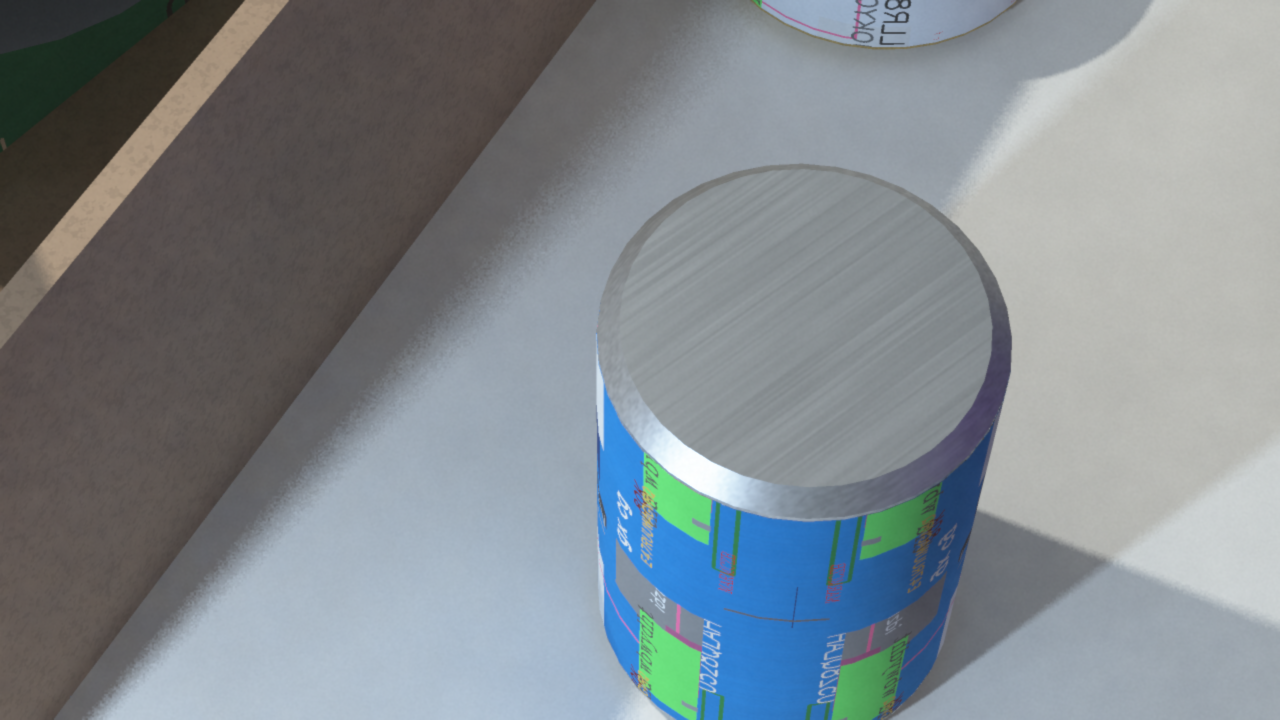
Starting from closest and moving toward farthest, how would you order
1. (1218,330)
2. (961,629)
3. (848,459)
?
1. (848,459)
2. (961,629)
3. (1218,330)

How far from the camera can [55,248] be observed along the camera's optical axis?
482mm

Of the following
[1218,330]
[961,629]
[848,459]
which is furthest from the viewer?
[1218,330]

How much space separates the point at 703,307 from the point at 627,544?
0.179 ft

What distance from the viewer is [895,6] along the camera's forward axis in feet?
2.089

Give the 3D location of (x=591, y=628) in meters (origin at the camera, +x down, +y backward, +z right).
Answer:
(0.056, -0.577, -0.010)

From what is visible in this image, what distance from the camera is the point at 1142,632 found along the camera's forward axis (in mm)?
578

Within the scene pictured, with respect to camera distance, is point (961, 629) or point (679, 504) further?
point (961, 629)

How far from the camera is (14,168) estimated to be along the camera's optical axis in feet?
2.074

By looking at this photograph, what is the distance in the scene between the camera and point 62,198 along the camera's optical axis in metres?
0.628

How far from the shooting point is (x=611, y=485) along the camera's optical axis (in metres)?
0.510

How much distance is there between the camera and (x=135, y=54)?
0.649 m

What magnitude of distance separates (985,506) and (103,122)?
222mm

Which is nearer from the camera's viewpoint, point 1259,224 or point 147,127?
point 147,127

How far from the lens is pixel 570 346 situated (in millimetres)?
613

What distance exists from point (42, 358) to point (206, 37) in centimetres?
18.2

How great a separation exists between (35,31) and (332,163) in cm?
7.0

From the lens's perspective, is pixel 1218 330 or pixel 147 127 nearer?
pixel 147 127

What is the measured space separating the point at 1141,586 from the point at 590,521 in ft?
0.386

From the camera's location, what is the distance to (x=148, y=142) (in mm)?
493

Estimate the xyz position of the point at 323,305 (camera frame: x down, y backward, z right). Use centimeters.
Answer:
(-1.2, -59.5, -6.8)

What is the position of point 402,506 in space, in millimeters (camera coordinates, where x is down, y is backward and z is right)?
(31, -592, -51)
